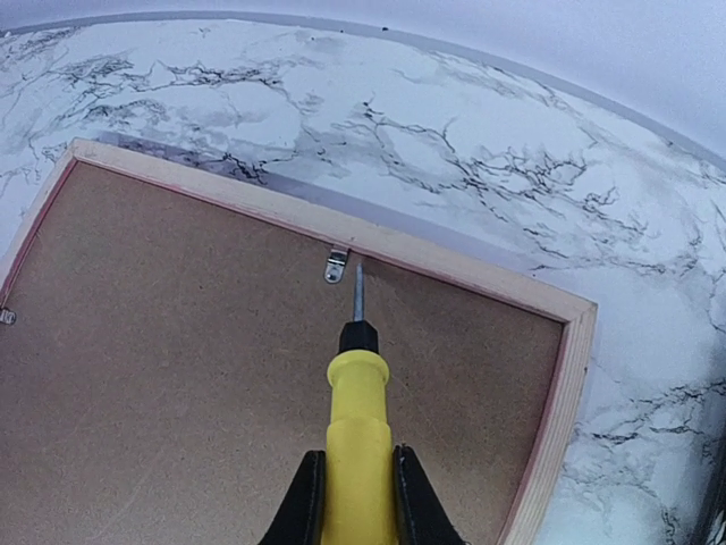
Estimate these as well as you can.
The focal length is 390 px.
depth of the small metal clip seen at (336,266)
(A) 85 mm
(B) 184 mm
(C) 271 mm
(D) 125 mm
(B) 184 mm
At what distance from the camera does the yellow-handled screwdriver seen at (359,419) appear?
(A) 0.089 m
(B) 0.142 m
(A) 0.089 m
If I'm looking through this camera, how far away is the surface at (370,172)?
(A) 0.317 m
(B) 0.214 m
(B) 0.214 m
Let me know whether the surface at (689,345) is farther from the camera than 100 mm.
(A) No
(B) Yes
(B) Yes
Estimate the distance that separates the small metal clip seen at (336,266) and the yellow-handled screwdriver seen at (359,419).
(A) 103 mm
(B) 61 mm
(A) 103 mm
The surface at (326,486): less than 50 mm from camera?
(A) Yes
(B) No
(B) No
